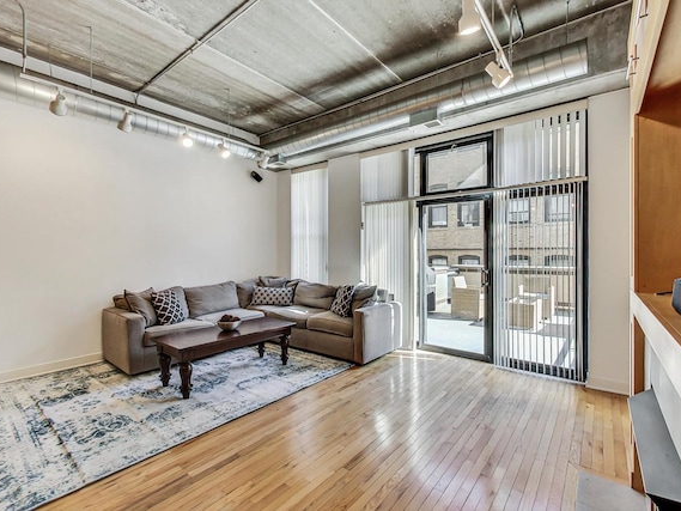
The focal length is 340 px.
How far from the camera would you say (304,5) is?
9.13ft

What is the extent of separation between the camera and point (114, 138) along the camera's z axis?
4.51m

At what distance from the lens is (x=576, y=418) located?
2856mm

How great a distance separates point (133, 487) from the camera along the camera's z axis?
6.83 ft

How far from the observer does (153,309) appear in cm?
438

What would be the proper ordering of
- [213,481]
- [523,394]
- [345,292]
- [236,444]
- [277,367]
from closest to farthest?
[213,481]
[236,444]
[523,394]
[277,367]
[345,292]

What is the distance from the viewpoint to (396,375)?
392cm

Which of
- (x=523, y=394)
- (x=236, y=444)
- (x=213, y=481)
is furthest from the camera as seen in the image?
(x=523, y=394)

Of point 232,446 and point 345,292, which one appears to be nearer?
point 232,446

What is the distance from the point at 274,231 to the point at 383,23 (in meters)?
4.49

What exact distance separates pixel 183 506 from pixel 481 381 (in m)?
3.02

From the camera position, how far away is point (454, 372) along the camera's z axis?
156 inches

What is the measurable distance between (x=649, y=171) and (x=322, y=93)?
3641 millimetres

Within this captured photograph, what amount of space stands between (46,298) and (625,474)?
5656mm

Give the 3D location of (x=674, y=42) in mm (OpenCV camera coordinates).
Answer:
(1162, -741, 1156)

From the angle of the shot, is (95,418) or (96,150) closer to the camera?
(95,418)

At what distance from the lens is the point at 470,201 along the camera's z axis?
4.40 m

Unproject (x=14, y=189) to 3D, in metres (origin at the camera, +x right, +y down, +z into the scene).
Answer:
(-3.59, -0.73, 3.79)

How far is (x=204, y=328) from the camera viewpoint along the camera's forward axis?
13.3ft

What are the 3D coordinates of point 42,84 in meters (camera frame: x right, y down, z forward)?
(-2.89, -1.66, 3.33)

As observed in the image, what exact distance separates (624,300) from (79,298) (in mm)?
6112

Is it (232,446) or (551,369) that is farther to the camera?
(551,369)

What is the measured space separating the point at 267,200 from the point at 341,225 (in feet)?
5.92
